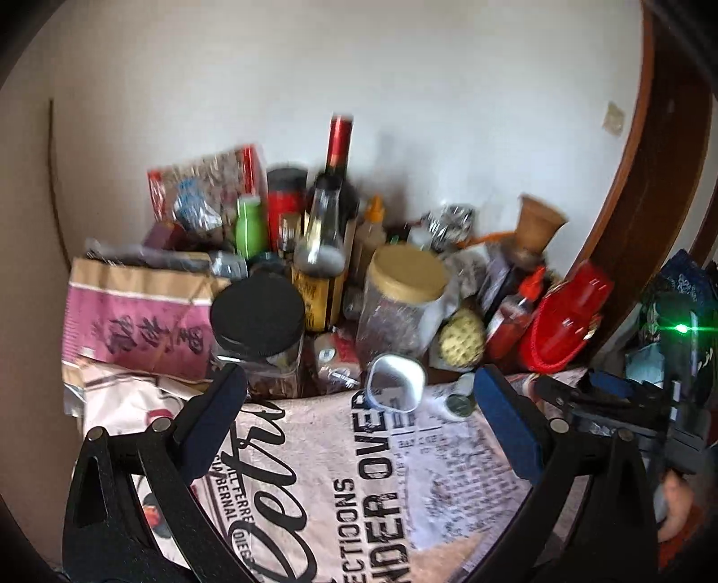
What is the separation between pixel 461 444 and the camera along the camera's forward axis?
11.05 inches

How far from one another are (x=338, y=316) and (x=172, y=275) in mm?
236

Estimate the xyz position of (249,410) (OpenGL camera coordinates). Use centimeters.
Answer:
(-11.4, -12.7, -25.7)

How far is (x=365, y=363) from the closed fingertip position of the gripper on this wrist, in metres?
0.218

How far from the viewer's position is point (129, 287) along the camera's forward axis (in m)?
0.272

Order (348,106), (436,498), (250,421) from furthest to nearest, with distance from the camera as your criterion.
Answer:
(348,106) > (250,421) > (436,498)

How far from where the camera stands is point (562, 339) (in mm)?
311

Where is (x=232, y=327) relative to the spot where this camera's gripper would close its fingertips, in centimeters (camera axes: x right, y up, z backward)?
(-10.2, 0.4, -7.8)

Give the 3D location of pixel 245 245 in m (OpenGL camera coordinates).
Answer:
(-0.169, 0.067, -0.387)

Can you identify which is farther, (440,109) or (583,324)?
(440,109)

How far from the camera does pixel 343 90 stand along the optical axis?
0.345 meters

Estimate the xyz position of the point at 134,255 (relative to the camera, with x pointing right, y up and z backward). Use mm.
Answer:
(-312, 48, -290)

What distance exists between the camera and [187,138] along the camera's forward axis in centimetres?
34.7

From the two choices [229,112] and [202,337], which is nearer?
[202,337]

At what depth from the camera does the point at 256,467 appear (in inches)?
9.58

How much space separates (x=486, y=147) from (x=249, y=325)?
1.596 ft

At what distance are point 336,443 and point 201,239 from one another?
1.288 feet

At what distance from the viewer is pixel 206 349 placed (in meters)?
0.293

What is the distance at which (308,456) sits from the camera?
0.872ft

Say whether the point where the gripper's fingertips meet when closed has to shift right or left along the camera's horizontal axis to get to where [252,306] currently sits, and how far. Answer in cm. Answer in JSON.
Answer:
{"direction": "left", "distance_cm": 9.2}

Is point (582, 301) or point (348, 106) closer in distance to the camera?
point (582, 301)

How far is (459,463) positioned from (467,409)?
7.2 centimetres

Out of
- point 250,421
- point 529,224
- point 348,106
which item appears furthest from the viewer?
point 348,106

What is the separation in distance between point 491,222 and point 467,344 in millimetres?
321

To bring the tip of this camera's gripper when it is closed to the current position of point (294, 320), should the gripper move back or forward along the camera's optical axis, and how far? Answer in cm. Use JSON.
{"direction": "forward", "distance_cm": 9.6}

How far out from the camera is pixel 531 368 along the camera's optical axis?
35.6cm

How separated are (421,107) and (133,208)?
56.3 cm
